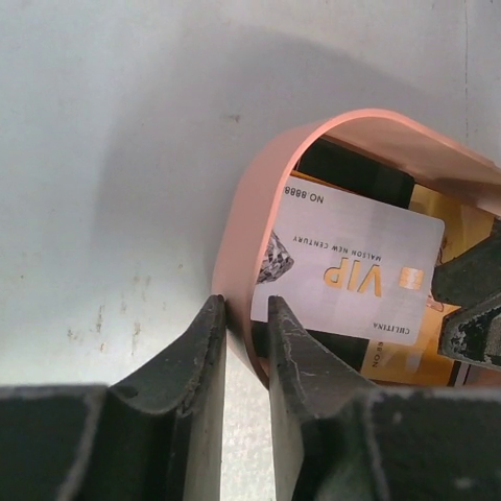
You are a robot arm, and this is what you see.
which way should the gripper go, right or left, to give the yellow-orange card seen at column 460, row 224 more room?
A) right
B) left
B
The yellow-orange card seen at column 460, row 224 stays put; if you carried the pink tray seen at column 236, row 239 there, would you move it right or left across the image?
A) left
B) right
B
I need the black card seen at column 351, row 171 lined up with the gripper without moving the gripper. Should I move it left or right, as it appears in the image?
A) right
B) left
B
